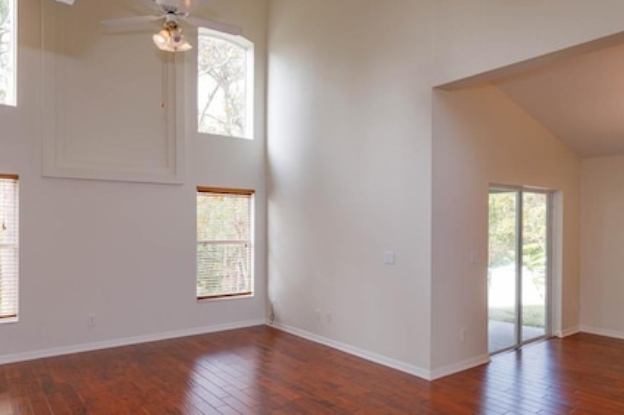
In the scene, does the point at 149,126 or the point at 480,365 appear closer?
the point at 480,365

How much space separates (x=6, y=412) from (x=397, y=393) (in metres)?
3.25

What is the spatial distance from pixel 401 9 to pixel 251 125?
2806 millimetres

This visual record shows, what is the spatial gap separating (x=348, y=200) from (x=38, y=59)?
3.85 m

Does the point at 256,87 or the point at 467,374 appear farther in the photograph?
the point at 256,87

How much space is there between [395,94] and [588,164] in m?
3.49

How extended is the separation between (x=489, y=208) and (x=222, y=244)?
11.8ft

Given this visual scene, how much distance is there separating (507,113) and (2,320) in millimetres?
6080

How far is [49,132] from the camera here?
5.10 meters

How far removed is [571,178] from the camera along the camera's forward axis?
634cm

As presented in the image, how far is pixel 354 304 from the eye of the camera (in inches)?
206

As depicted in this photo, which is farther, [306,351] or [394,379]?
[306,351]

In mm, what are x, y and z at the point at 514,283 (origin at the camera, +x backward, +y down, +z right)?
(-5640, 968, 2533)

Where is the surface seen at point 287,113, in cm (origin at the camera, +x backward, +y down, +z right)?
(-642, -131, -36)

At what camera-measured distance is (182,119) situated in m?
6.08

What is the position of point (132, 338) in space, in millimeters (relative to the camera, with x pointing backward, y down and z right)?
(-5554, 1667, -2280)

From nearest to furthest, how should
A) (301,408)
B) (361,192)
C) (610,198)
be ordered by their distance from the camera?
(301,408), (361,192), (610,198)

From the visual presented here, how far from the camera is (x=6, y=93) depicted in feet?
16.3

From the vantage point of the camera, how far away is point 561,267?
240 inches

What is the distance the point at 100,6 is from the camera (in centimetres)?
556

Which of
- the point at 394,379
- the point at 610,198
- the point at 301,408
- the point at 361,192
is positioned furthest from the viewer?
the point at 610,198

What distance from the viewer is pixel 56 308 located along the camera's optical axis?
16.5 feet

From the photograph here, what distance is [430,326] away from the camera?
4370 millimetres
